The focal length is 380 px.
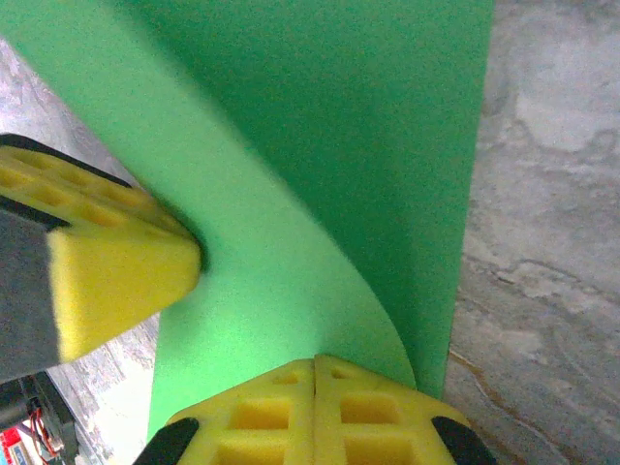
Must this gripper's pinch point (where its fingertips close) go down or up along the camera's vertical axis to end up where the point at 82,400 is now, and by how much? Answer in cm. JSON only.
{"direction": "down", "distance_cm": 9.3}

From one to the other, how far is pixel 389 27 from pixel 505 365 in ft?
0.196

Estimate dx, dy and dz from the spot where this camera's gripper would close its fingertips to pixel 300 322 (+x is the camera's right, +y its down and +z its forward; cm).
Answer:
(-0.4, -1.3, 0.2)

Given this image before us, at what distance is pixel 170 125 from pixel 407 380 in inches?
3.70

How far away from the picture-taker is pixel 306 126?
79 millimetres

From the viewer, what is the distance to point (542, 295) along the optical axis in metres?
0.057

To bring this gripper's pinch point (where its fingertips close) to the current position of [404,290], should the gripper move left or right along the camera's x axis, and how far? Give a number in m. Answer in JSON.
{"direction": "right", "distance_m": 0.017}

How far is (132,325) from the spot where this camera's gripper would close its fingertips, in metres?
0.051

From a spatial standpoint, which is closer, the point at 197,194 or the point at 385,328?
the point at 385,328

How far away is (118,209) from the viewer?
4.12 inches

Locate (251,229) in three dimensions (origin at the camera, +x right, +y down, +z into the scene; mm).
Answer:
(-16, -1, 99)

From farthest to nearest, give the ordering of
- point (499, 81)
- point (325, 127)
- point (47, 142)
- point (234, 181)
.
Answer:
point (47, 142)
point (234, 181)
point (325, 127)
point (499, 81)

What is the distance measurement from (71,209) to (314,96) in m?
0.067

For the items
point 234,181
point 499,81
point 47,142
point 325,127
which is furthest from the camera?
point 47,142

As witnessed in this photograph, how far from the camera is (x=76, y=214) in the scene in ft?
0.308

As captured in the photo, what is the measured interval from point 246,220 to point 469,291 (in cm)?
5.7

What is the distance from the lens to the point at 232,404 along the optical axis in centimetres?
7.0

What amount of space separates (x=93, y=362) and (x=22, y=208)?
19.4cm

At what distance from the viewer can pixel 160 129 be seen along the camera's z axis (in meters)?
0.117

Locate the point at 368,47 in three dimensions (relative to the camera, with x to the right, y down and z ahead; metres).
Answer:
(0.010, -0.032, 0.065)

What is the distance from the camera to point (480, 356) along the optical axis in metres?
0.066

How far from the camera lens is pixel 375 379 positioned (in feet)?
0.255

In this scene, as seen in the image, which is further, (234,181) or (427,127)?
(234,181)

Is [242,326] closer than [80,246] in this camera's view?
No

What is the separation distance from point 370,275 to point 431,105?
34mm

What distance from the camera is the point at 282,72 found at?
7.9cm

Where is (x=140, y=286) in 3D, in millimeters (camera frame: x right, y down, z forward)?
(-45, 14, 99)
